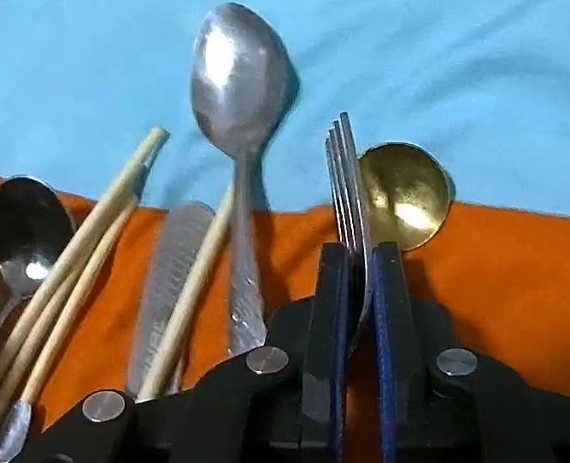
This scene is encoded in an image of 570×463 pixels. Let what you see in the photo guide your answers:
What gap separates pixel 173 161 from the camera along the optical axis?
181 millimetres

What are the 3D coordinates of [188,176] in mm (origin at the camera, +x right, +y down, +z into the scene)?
(-33, -18, 176)

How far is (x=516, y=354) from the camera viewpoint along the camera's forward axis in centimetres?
11.2

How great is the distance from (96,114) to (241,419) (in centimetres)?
17.0

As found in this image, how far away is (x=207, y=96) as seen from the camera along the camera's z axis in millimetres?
165

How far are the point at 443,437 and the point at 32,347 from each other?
0.493 feet

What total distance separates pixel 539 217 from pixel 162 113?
5.35 inches

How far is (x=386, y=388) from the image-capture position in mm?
82

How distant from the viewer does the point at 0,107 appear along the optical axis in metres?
0.244

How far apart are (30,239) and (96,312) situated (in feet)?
0.143

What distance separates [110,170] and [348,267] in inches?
4.55

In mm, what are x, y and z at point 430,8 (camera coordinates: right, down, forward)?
(46, -71, 153)

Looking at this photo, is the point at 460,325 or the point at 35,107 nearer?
the point at 460,325

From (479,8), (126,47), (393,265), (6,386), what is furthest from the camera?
(126,47)

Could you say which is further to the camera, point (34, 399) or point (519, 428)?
point (34, 399)

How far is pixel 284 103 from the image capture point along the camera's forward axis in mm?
167

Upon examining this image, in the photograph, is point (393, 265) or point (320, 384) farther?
point (393, 265)

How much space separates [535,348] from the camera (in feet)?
0.366

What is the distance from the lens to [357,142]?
151 millimetres

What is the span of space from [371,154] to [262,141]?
4.2 cm

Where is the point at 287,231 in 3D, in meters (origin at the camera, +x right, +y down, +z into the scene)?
(0.001, 0.000, 0.152)

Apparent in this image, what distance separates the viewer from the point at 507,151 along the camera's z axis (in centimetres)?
13.0

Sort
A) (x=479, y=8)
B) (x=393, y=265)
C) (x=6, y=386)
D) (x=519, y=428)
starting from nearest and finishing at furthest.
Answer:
(x=519, y=428) → (x=393, y=265) → (x=479, y=8) → (x=6, y=386)
